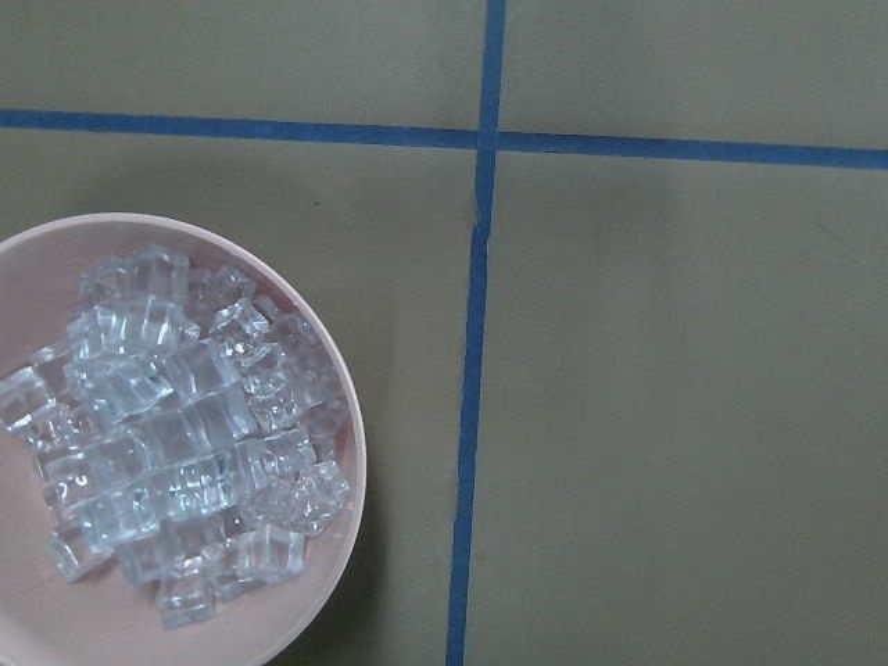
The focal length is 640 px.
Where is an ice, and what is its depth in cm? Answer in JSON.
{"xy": [70, 551], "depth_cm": 31.7}
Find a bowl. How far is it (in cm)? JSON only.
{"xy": [97, 620], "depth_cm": 30.7}
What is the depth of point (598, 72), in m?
0.339
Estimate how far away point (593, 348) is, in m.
0.347
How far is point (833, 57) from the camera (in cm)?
33.4
